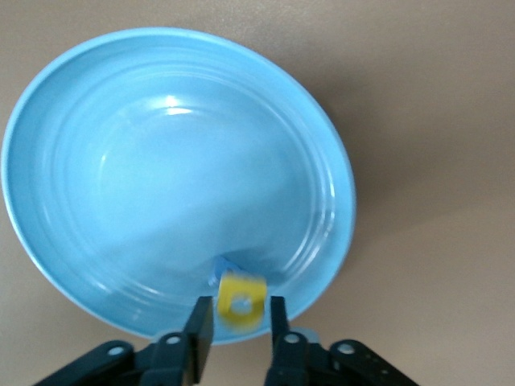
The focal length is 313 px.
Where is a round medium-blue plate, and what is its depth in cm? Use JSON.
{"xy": [73, 136], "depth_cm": 17.8}
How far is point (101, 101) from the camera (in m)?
0.17
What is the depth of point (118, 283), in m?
0.21
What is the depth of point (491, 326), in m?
0.24
